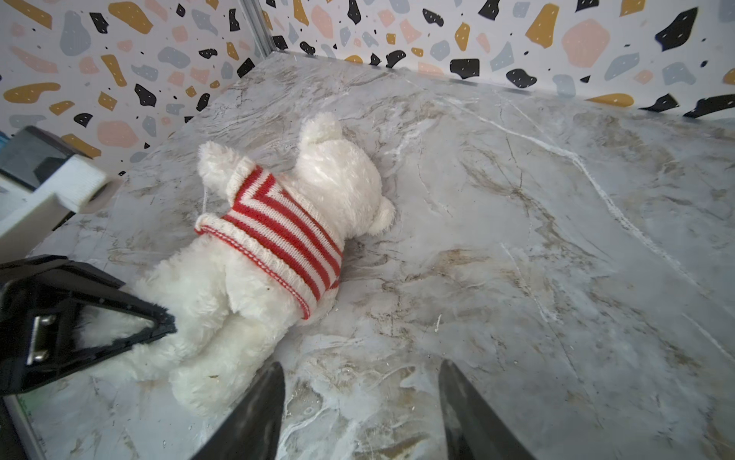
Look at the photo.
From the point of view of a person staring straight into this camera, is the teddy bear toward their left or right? Right.
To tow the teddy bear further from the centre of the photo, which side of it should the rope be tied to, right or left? Left.
